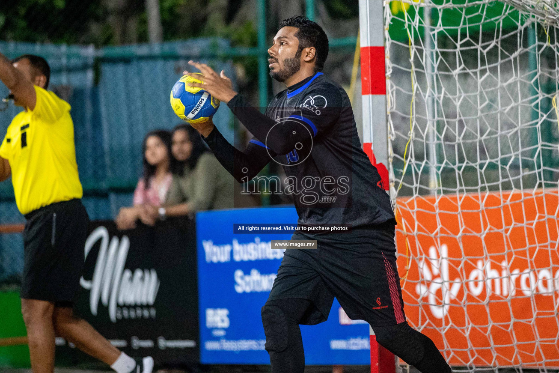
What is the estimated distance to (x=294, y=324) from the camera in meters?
7.83

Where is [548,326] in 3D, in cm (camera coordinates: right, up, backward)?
(200, -104, -1169)

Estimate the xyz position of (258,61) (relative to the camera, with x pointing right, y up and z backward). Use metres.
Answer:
(-0.27, 1.65, -20.71)

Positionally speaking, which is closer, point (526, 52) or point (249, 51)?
point (526, 52)

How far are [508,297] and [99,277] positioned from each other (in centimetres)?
536

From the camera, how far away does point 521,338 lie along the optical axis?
1187 centimetres

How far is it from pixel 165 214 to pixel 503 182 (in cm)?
343

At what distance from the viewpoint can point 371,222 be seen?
801 centimetres

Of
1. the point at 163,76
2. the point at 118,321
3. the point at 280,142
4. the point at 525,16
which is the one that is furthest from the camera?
the point at 163,76

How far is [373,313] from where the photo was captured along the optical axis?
7.95 metres

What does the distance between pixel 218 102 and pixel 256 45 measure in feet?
60.5

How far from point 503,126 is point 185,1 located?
14630 mm

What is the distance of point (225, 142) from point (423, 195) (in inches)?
244

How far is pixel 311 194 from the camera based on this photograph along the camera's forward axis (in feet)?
26.7

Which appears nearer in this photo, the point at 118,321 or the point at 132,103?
the point at 118,321

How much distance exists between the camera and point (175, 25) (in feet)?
92.8

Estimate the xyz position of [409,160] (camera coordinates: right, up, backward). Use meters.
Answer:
(0.90, 0.18, -10.87)

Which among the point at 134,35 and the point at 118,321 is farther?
the point at 134,35

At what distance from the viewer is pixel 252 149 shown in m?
8.50

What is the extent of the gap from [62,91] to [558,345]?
9898 millimetres

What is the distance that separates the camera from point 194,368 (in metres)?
14.7

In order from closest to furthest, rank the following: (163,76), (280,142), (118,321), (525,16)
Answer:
1. (280,142)
2. (525,16)
3. (118,321)
4. (163,76)

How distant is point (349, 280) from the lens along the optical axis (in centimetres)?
795
